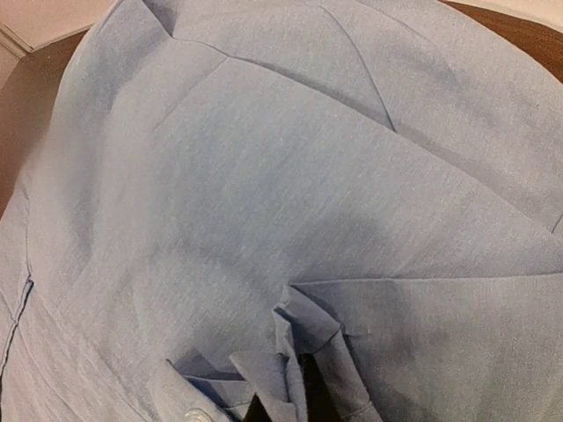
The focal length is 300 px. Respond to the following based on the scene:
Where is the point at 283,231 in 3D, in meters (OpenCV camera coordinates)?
(-0.001, 0.008, 0.112)

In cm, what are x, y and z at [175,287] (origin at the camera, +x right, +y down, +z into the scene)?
(-4.7, 3.3, 11.8)

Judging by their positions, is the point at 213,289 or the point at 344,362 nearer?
the point at 344,362

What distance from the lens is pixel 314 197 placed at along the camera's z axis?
0.362 feet

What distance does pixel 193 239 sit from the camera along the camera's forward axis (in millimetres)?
121

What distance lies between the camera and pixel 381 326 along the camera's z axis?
0.300 feet

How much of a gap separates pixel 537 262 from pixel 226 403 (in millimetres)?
125

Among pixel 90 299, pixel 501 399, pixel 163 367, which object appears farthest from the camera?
pixel 90 299

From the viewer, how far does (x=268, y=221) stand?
11.4 cm

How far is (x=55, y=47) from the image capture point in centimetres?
29.1

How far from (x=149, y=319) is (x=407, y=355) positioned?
0.348 feet

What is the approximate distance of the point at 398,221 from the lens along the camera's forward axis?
0.322 feet

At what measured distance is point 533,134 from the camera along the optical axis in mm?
97

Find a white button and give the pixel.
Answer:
[195, 413]

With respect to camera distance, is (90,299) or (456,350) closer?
(456,350)

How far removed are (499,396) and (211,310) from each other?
112 mm

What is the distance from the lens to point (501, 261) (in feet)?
0.276

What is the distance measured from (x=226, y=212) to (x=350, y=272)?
0.179 feet
